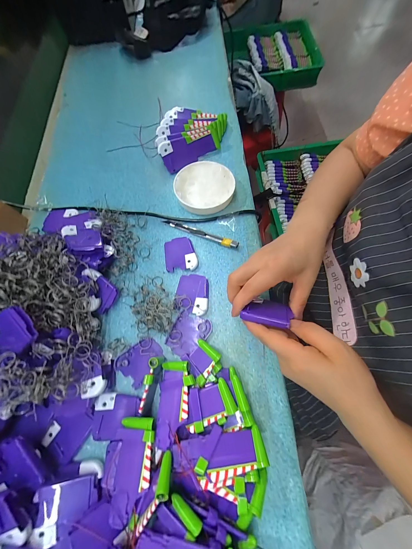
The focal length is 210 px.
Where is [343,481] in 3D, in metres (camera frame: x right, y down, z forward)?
(0.331, 0.499, 0.513)

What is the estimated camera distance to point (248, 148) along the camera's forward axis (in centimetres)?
81.0

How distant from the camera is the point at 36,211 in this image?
1.300 ft

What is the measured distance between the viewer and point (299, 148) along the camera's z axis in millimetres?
724

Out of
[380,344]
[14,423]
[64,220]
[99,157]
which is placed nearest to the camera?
[380,344]

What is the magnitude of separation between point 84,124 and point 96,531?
27.33 inches

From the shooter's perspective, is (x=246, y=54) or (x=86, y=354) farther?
(x=246, y=54)

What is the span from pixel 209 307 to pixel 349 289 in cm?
19.3

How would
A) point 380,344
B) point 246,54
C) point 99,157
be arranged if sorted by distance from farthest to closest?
1. point 246,54
2. point 99,157
3. point 380,344

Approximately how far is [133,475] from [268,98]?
3.306ft

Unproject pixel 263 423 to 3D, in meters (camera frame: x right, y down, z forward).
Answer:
(0.072, 0.187, 0.269)

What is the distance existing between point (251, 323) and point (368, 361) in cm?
14.5

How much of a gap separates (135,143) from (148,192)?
13.0 cm

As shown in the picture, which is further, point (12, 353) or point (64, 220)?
point (64, 220)

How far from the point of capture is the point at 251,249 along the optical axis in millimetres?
357

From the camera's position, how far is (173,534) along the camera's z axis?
0.205 metres

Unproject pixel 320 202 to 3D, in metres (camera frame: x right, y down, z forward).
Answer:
(0.158, -0.100, 0.296)

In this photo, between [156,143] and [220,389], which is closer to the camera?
[220,389]

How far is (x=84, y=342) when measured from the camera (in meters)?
0.268

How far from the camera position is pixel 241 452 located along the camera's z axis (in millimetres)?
226

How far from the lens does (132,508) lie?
217 mm

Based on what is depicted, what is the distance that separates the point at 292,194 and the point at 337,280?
47.6 centimetres

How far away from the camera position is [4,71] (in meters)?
0.915
